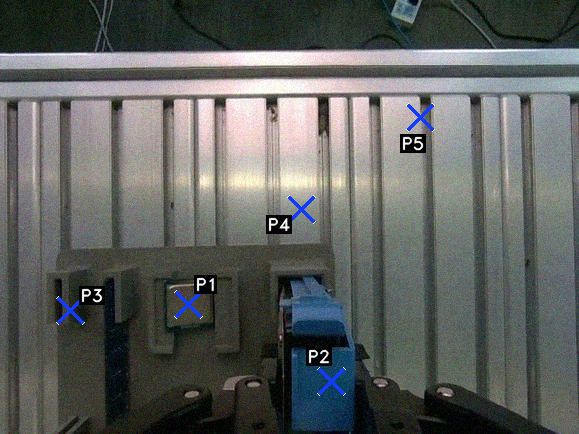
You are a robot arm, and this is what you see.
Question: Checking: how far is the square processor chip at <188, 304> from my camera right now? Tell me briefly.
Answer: Maybe 25.8 centimeters.

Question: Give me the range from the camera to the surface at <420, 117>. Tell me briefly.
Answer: Maybe 28.0 centimeters.

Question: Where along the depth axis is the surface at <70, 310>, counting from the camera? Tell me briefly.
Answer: About 24.5 centimeters.

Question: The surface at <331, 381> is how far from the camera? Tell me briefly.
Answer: About 11.9 centimeters.

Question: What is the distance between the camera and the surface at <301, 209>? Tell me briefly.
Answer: It's about 27.7 centimeters away.

